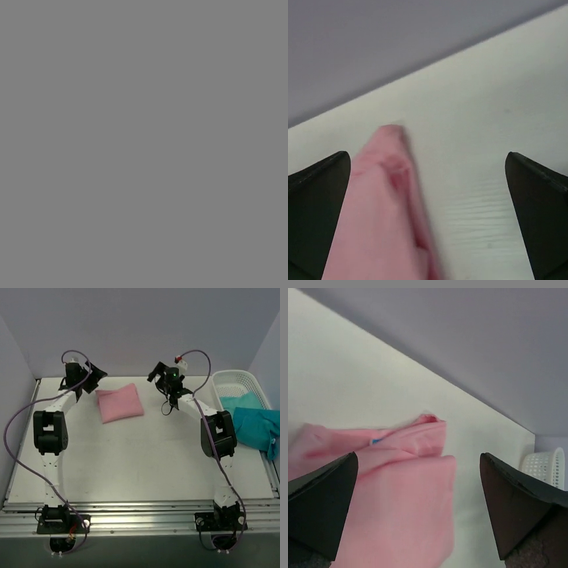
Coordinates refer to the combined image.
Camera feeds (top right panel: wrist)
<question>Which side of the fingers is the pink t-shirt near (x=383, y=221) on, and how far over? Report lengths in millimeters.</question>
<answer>Close to 53 mm to the left.</answer>
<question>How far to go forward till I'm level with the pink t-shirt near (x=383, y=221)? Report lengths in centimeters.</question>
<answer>The pink t-shirt near (x=383, y=221) is 3.1 cm ahead.</answer>
